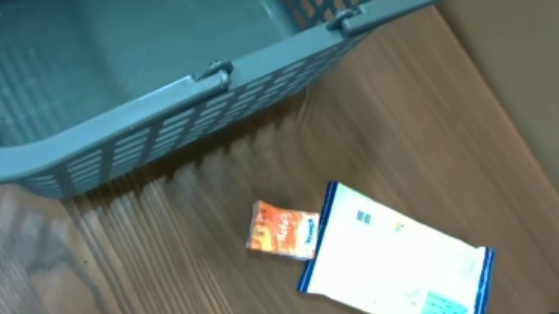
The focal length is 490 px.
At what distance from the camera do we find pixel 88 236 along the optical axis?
1.627 feet

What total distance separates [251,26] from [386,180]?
0.257m

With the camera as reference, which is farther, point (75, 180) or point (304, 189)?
point (304, 189)

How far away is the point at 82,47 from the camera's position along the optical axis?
0.525 meters

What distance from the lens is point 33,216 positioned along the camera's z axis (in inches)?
19.14

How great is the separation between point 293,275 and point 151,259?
15.7 centimetres

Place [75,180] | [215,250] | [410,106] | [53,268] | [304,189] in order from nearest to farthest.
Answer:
[75,180] < [53,268] < [215,250] < [304,189] < [410,106]

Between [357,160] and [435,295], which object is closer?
[435,295]

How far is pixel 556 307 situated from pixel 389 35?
0.445m

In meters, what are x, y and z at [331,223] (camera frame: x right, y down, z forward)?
(0.060, 0.077, 0.560)

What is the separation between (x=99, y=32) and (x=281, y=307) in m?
0.361

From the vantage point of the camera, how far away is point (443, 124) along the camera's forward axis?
0.681 m

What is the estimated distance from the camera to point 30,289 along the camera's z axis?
465 millimetres

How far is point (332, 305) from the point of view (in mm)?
549

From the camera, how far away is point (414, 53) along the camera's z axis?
70.6cm

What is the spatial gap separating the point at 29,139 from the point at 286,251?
0.930 feet

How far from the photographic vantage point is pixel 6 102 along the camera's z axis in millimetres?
485

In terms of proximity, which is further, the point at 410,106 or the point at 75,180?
the point at 410,106

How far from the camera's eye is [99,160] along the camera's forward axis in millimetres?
365

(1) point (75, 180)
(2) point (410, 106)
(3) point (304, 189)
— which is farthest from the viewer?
(2) point (410, 106)

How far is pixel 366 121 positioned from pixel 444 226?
172 mm

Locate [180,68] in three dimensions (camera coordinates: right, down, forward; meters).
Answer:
(-0.111, -0.100, 0.551)

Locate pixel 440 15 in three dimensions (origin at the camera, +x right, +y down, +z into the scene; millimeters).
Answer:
(248, -218, 745)
